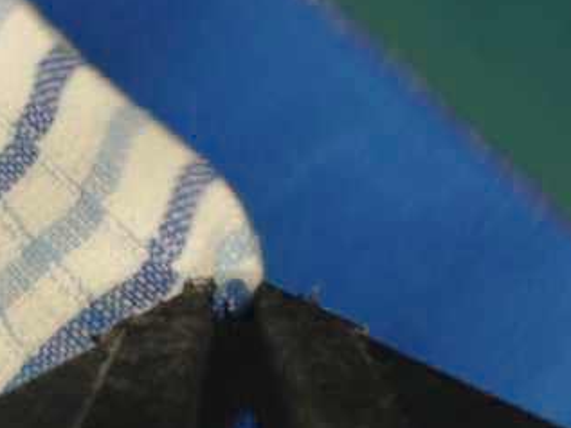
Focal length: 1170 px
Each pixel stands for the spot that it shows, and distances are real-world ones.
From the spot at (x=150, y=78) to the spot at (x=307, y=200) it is 4.5 cm.
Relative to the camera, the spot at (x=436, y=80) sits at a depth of 25.6 cm.
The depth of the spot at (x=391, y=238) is 24.3 cm.
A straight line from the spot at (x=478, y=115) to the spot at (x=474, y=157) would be 1.0 cm long.
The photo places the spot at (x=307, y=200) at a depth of 24.6 cm.
